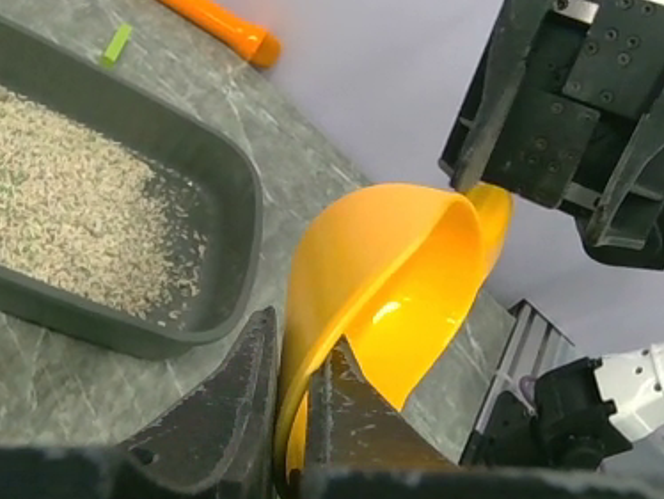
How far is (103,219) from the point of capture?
1.953ft

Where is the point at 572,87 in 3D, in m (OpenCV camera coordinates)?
(0.110, -0.074, 0.317)

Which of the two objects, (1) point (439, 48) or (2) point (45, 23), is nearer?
(2) point (45, 23)

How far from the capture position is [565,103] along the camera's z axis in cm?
32.0

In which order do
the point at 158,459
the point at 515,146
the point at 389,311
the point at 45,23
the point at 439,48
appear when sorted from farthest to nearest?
the point at 439,48 → the point at 45,23 → the point at 515,146 → the point at 389,311 → the point at 158,459

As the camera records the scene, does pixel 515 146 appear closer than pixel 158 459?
No

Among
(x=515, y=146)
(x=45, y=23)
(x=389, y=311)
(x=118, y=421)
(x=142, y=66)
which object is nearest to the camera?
(x=389, y=311)

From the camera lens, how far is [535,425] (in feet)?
2.126

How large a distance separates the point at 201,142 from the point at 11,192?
18.8 centimetres

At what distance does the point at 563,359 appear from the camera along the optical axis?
2.965 ft

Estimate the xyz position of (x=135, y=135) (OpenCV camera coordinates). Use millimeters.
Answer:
(-188, -109, 664)

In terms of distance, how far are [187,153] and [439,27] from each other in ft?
1.159

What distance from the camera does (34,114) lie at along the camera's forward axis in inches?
24.45

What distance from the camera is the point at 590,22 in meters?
0.315

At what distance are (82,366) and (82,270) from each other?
3.18 inches

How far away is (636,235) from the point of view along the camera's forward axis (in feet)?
1.026

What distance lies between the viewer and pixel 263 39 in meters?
0.899

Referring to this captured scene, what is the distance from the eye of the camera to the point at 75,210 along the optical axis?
58.2 cm

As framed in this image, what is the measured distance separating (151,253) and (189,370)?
0.113 metres

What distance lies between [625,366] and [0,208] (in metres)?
0.534

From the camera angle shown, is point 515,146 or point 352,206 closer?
point 352,206

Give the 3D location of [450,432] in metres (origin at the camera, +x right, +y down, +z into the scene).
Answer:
(0.119, 0.184, 0.698)
